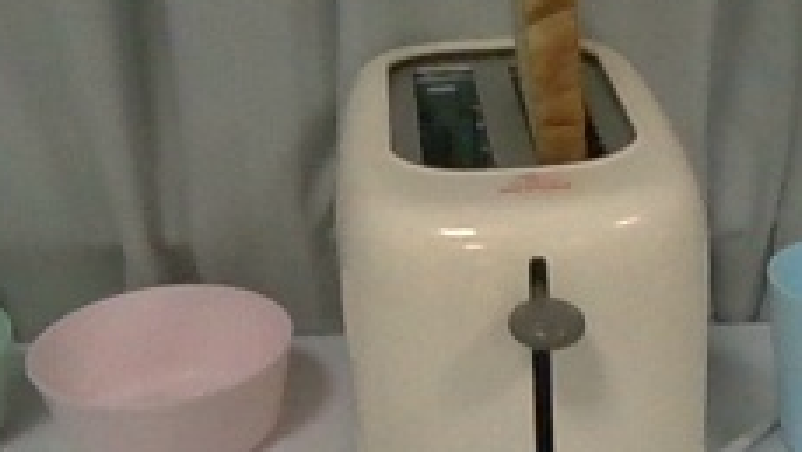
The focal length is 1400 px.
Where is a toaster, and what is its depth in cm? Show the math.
Location: (527, 299)
Endpoints: (346, 317), (706, 310)
Apparent span = √((706 − 346)² + (317 − 310)²) = 360 px
Actual span ≈ 12.5 cm
Depth = focal length × actual span ÷ apparent span = 1400 × 12.5 ÷ 360 = 48.6 cm
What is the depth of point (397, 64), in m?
0.60
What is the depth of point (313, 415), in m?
0.67
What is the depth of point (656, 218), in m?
0.47
